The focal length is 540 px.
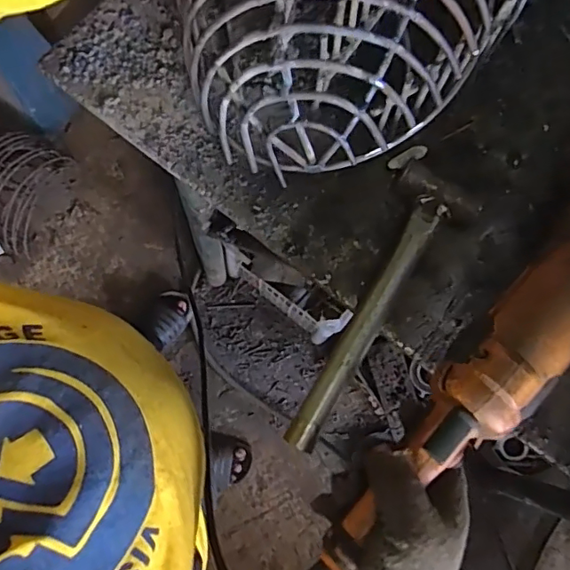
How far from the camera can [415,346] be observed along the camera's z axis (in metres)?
0.432

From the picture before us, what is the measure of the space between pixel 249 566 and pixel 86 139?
1.101m

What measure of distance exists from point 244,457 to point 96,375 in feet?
3.218

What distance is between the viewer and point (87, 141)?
1.395 m

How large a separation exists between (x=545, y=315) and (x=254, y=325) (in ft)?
3.229

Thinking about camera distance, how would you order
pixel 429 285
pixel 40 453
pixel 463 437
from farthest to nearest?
pixel 429 285 → pixel 463 437 → pixel 40 453

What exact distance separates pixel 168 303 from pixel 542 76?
3.215ft

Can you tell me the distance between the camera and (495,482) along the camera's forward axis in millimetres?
1208

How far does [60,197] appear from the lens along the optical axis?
1.356 m

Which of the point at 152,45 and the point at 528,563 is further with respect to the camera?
the point at 528,563

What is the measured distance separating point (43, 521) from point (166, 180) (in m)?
1.180

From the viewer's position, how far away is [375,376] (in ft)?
3.658

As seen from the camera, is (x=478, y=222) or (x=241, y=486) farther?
(x=241, y=486)

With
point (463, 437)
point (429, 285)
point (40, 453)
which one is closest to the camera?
point (40, 453)

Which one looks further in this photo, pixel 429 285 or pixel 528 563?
pixel 528 563

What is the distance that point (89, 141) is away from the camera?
4.581 ft

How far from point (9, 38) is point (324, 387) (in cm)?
115.4

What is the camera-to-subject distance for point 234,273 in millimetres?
1312

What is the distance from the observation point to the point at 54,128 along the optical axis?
54.60 inches

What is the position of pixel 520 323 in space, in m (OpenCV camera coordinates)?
(0.156, 0.026, 0.359)

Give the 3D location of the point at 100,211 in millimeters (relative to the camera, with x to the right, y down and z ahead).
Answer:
(-461, -183, 1353)

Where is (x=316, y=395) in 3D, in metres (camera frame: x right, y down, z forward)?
(0.023, 0.081, 0.397)

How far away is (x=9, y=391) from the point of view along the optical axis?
0.261m
